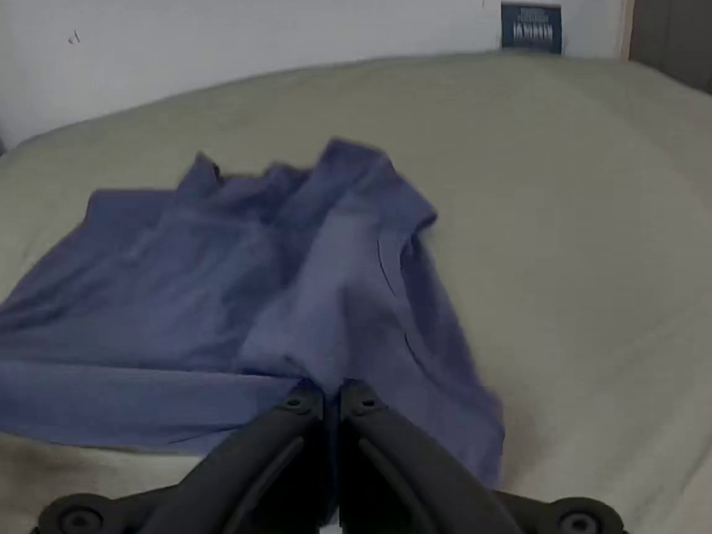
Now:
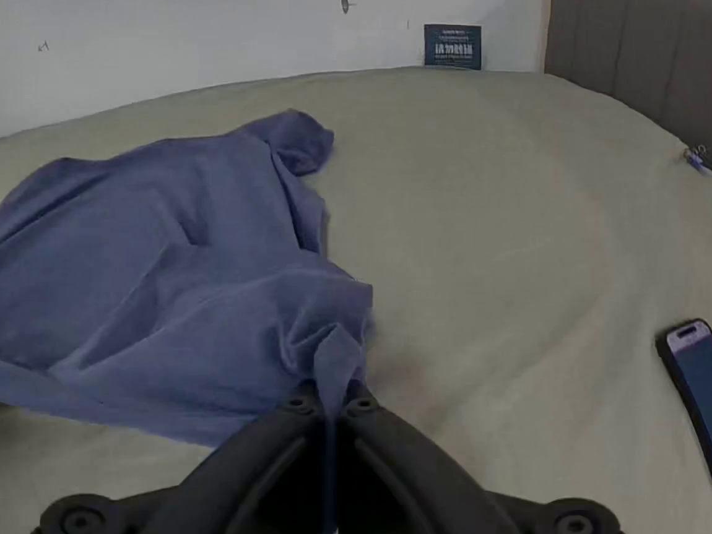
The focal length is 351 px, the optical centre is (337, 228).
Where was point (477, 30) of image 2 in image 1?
[556, 10]
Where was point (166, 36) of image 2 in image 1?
[209, 20]
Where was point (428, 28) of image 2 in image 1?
[505, 6]
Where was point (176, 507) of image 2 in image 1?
on the gripper
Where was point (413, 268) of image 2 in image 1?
[569, 357]
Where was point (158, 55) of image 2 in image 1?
[201, 42]
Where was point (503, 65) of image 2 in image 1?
[585, 49]
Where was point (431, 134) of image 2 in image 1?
[546, 145]
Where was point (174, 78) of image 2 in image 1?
[221, 67]
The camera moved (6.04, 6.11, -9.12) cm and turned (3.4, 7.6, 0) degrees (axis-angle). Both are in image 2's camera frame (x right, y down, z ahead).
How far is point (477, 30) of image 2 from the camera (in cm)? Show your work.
In image 1: (556, 10)
Lens distortion: too large to triangulate
Depth by eye ≈ 87.6 cm
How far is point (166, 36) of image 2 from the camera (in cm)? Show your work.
In image 1: (209, 20)
Lens distortion: too large to triangulate
Depth by eye ≈ 83.6 cm
